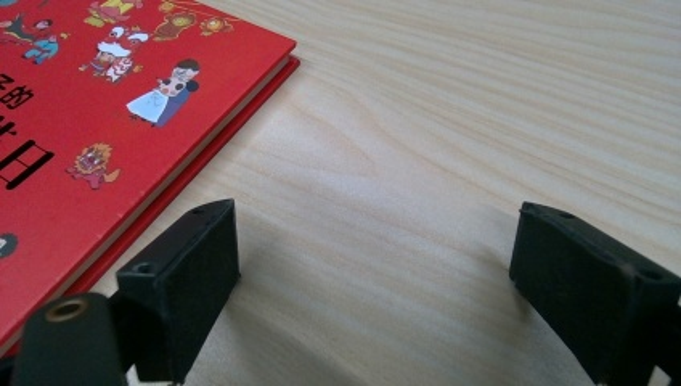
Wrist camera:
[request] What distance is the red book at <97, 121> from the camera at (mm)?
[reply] About 114 mm from the camera.
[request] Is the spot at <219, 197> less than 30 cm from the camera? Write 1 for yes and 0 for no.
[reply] 1
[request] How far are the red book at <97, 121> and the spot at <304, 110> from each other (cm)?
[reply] It's about 6.9 cm.
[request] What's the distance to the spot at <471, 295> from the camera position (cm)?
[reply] It's 9.8 cm away.
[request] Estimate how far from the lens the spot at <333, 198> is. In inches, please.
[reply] Approximately 4.5 in.
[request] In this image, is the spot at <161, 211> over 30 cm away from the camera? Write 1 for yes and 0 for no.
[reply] 0
